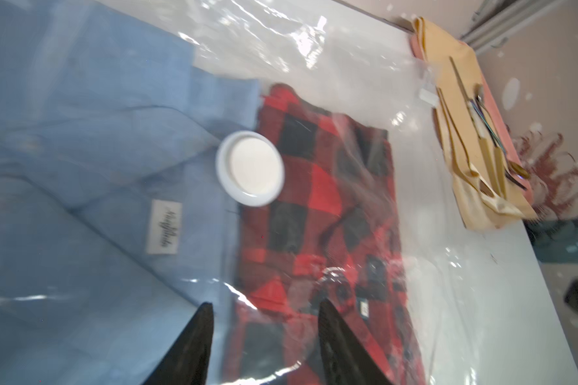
(1) Quick one: in the hand's frame, is the blue shirt at (89,130) up or down from the tool line, and how far?
Solution: 2.2 inches up
(2) what's the side-to-side gap from the fingers to the blue shirt at (89,130)
Solution: 4.4 inches left
(3) what's the forward distance to the blue shirt at (89,130) from the fingertips along the gripper's axis
Solution: 3.0 inches
